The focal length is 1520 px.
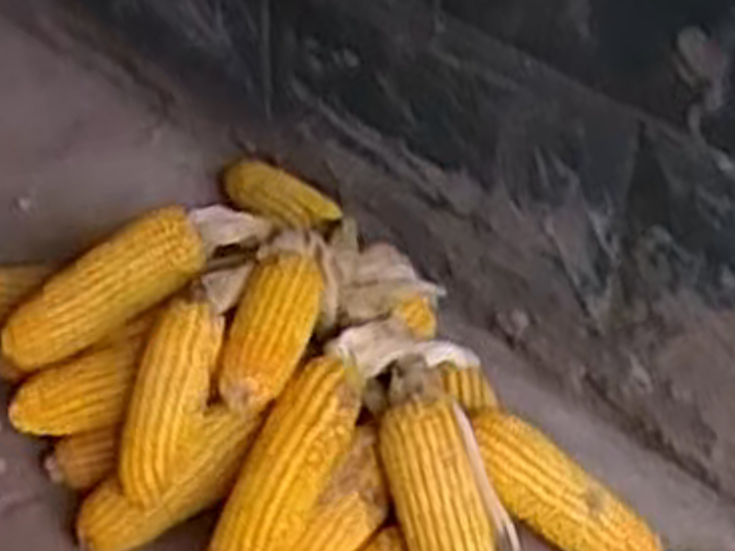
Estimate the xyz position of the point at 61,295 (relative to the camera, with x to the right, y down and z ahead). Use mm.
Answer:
(-237, 16, 1176)

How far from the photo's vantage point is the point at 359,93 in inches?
50.84

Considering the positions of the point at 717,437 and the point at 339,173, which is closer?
the point at 717,437

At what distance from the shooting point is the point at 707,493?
118.3 centimetres

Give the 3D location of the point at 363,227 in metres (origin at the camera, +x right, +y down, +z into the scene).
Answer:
(-0.003, -0.042, 1.313)

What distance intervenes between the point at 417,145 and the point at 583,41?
22.2 centimetres

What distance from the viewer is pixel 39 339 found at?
3.855 ft

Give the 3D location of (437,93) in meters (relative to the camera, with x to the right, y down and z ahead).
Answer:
(0.055, -0.144, 1.200)

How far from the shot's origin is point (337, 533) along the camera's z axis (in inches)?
42.69

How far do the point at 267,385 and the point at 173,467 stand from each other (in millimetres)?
91

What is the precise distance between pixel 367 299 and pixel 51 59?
0.67 m

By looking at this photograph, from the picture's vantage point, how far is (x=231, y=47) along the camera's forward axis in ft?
4.52

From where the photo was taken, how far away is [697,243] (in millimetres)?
1053

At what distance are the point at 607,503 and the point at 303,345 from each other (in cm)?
24.9

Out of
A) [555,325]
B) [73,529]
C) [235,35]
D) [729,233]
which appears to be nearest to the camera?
[729,233]

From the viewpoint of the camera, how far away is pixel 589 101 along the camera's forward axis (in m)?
1.08

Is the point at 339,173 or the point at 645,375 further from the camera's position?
the point at 339,173

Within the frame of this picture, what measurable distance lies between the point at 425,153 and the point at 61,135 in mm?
564

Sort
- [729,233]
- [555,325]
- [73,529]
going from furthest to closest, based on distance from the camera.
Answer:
[555,325] → [73,529] → [729,233]

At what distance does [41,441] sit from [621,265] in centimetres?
47.3

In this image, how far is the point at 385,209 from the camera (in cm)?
134.5

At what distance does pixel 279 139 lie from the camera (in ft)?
4.65

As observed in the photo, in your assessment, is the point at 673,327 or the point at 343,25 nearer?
the point at 673,327
